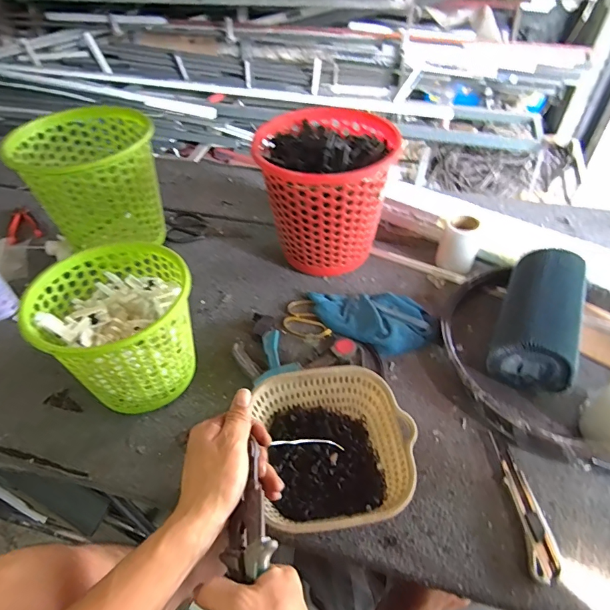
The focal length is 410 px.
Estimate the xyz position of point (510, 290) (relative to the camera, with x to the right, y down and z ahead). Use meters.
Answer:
(0.357, -0.025, 0.718)

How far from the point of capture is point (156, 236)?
0.88 metres

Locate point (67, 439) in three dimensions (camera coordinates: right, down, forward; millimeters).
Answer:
(-349, 197, 608)

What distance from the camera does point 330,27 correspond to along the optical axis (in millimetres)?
2124

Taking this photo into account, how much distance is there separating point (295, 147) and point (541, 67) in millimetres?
2021

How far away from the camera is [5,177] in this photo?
49.83 inches

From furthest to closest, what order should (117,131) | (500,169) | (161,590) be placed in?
(500,169) > (117,131) > (161,590)

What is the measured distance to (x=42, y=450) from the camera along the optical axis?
0.59 m

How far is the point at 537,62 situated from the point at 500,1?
36.5 centimetres

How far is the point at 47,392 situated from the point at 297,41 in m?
2.20

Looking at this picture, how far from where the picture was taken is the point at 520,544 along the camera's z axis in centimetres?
49.7

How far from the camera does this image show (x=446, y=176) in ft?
6.62

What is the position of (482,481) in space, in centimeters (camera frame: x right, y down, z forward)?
(23.6, 23.5, 55.2)

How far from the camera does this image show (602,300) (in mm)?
725

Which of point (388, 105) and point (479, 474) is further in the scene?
point (388, 105)

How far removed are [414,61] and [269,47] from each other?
2.548 ft

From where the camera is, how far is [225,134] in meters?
2.20

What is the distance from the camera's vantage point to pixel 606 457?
0.52 meters

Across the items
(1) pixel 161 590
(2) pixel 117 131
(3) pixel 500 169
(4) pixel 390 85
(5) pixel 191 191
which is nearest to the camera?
(1) pixel 161 590

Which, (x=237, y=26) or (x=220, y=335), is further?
(x=237, y=26)

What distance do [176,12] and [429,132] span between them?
151.7cm

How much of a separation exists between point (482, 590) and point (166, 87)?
2.69 metres

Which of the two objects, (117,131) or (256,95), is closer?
(117,131)
